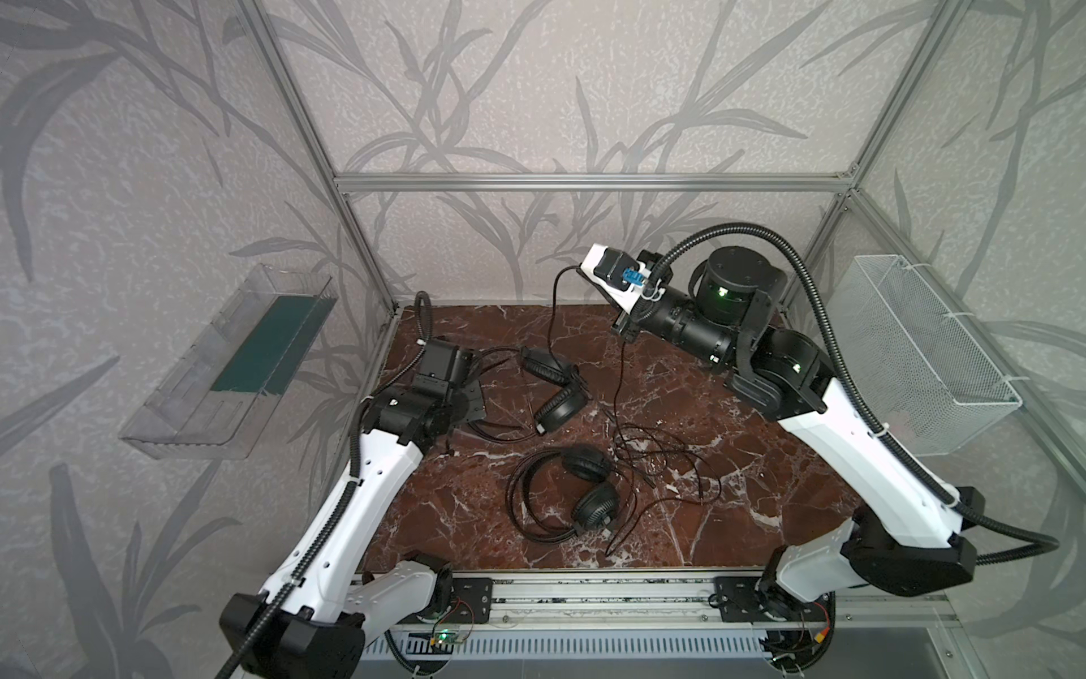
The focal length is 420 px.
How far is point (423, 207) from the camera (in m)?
1.033
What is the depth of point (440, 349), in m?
0.558
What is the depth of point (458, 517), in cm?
85.1
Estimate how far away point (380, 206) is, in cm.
102.6
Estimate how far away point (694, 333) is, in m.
0.437
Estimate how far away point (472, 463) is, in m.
0.927
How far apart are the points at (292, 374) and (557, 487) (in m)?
0.543
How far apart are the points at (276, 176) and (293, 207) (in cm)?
6.6
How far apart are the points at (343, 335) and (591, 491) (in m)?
0.724
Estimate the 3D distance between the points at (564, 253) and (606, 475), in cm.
59.9
